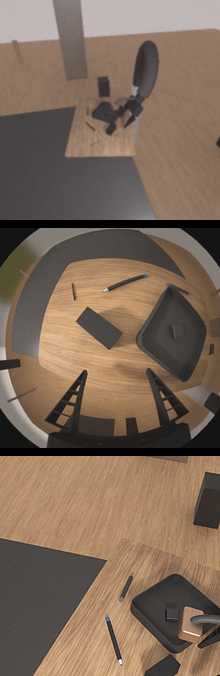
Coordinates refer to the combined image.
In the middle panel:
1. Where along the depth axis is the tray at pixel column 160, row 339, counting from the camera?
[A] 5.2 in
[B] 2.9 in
A
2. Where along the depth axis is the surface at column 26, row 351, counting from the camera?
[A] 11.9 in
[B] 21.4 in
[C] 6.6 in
C
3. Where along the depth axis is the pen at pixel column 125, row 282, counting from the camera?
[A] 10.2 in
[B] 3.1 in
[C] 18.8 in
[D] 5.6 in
D
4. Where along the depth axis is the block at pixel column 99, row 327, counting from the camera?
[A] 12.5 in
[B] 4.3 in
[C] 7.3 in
B
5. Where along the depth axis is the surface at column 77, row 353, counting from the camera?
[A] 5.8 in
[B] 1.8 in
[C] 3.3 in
A
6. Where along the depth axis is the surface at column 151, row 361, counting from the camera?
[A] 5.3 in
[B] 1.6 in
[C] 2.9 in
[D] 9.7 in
A
